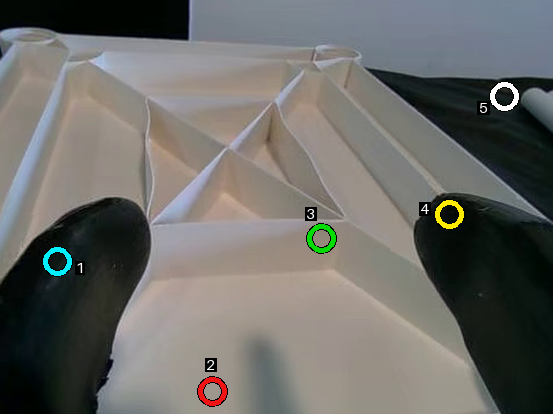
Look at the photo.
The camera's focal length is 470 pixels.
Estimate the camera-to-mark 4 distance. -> Its depth is about 9.4 cm.
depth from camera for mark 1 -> 6.7 cm from the camera.
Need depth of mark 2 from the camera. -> I'd say 19.8 cm.
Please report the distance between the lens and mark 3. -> It's roughly 24.9 cm from the lens.
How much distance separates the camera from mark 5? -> I'd say 59.9 cm.
